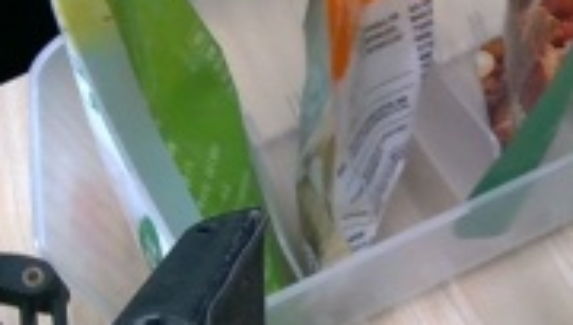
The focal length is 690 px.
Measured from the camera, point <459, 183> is 30.6 centimetres away.
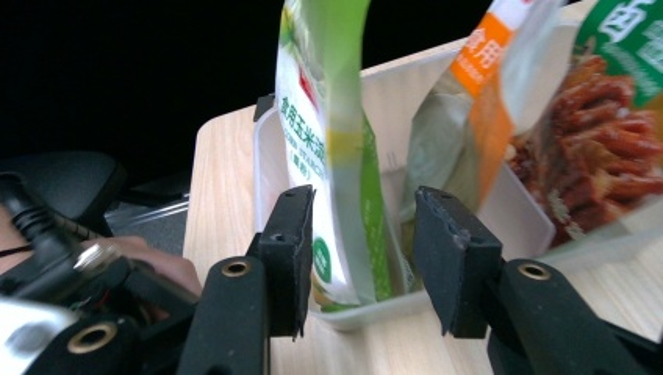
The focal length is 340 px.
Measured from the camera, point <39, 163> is 33.4 centimetres away.
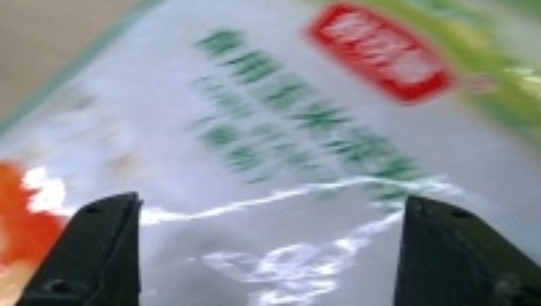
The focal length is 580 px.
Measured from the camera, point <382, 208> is 12.2 centimetres away.
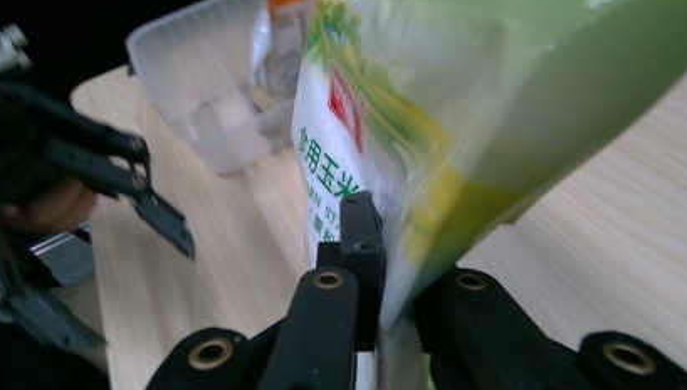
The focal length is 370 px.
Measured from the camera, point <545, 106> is 5.0 centimetres away.
